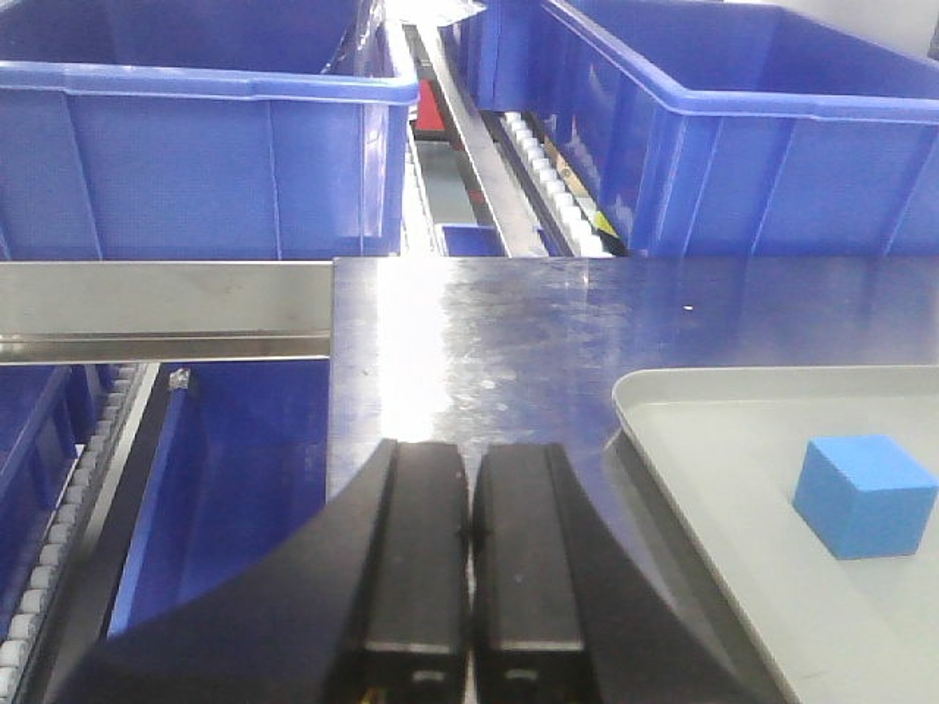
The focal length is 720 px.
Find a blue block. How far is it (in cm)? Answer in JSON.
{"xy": [864, 495], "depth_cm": 28.0}
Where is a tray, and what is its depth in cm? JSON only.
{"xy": [704, 442], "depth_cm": 36.9}
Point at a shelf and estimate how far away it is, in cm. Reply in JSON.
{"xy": [163, 301], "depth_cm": 59.8}
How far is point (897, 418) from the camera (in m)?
0.400
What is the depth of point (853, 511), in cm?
28.5
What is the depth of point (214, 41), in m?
0.859
